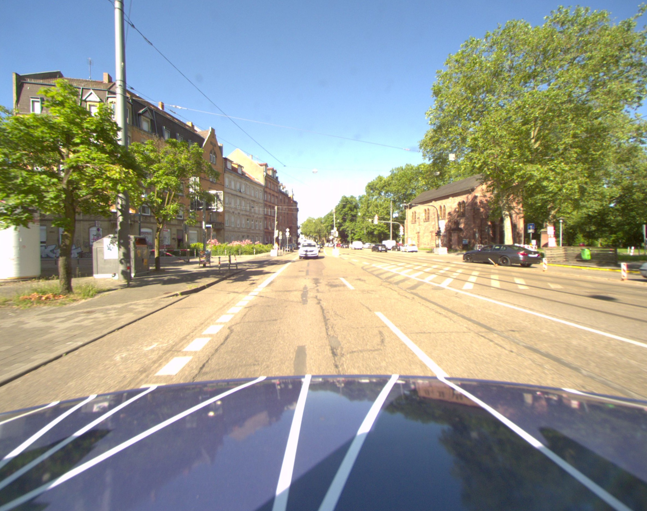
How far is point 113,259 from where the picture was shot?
10.1 meters

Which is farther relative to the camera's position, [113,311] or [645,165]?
[645,165]

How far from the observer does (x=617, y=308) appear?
24.0ft

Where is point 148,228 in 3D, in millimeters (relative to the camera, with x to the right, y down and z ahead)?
(-21521, -3337, 30110)

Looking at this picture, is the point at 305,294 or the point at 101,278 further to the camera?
the point at 101,278

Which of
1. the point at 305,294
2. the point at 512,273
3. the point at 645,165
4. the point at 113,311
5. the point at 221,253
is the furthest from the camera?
the point at 645,165

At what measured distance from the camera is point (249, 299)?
778cm

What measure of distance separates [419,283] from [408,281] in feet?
2.72

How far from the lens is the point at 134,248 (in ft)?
34.0

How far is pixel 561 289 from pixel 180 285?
14288mm

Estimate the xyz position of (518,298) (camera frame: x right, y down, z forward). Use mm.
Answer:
(6057, 1319, 8490)

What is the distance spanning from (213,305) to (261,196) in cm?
5434

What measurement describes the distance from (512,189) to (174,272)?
29418 mm

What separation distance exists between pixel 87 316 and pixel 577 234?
10109 centimetres

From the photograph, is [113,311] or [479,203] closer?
[113,311]

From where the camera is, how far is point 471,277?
13.4 m

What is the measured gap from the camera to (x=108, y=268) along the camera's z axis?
1003cm

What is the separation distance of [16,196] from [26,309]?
272cm

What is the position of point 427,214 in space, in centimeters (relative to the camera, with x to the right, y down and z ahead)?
(2012, -801, 5133)

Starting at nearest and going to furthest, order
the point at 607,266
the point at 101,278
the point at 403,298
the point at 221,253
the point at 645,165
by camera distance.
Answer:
the point at 403,298 → the point at 101,278 → the point at 607,266 → the point at 221,253 → the point at 645,165

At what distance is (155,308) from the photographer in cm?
674

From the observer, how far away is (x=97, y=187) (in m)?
7.34

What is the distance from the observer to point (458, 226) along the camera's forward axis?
130 ft
